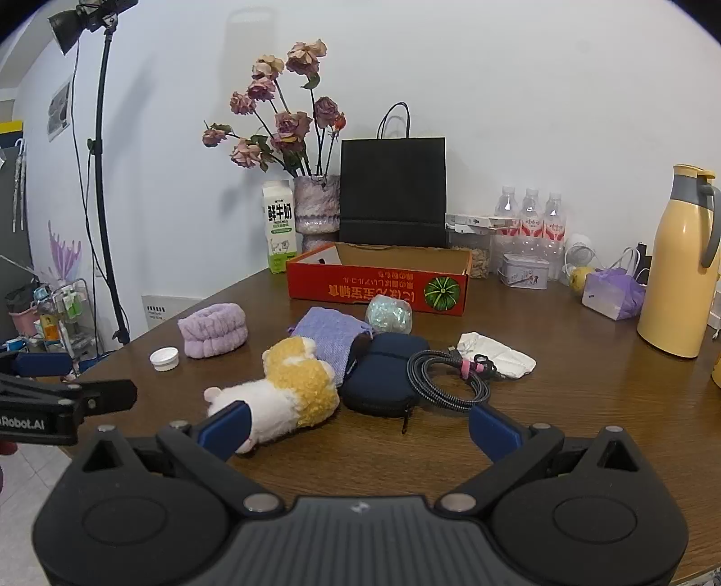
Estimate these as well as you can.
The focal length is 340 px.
I'd like to know the distance between point (151, 223) and the shiny green ball seen at (388, 315). (in millimetres) Number only.
Answer:
1152
Depth-wise, the shiny green ball seen at (388, 315) or the dark blue zip case seen at (383, 374): which comes first?
Answer:
dark blue zip case
From the camera, how far is point (366, 379), in millimetres? Number only.
Answer:
322
Can you tell how far the purple headband roll seen at (212, 336) is from the camera, in millimetres? Number only.
Answer:
406
Of the white cloth seen at (495, 354) and the red cardboard box seen at (378, 284), which has the smaller depth?
Answer:
white cloth
For this image, is the camera closer to the purple cloth pouch seen at (329, 333) or not, when compared with point (567, 150)? Answer yes or no.
Answer:
yes
